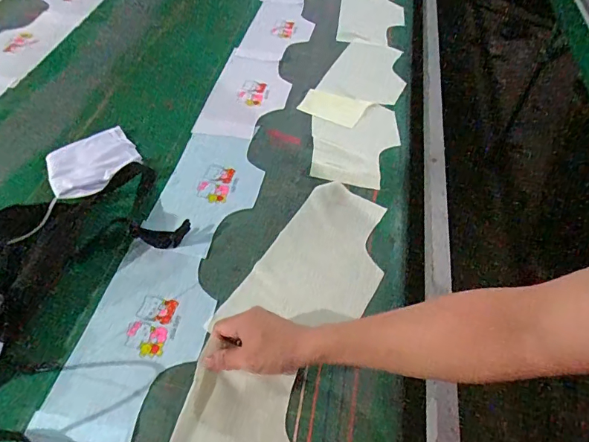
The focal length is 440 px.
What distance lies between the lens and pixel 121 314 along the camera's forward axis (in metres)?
0.58

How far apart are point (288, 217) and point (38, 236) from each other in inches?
14.62

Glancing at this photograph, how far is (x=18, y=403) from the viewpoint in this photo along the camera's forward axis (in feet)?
1.69

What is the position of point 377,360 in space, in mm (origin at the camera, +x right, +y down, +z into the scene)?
(89, 149, 470)

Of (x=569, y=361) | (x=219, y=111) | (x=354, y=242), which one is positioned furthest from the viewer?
(x=219, y=111)

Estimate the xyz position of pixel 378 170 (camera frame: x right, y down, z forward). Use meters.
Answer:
(0.146, -0.089, 0.766)

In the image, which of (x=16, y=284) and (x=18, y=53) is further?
(x=18, y=53)

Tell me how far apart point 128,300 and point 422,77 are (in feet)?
2.41

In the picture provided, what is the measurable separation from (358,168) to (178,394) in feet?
1.51

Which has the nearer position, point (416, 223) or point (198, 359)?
point (198, 359)

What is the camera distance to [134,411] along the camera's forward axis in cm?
50.9

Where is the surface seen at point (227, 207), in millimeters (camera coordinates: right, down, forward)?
(-106, -22, 702)

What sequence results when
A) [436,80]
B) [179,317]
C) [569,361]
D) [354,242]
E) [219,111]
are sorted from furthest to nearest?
[436,80], [219,111], [354,242], [179,317], [569,361]

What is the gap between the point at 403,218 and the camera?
27.32 inches

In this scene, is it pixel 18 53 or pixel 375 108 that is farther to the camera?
pixel 18 53

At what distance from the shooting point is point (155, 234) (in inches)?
25.76

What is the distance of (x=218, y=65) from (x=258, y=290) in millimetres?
679

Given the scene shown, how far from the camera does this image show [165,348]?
556 millimetres

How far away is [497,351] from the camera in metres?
0.41

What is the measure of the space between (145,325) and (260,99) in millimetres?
508

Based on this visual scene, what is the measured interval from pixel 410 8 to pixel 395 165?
1.888 ft

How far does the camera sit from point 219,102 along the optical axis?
2.862 feet

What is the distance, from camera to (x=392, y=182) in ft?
2.49
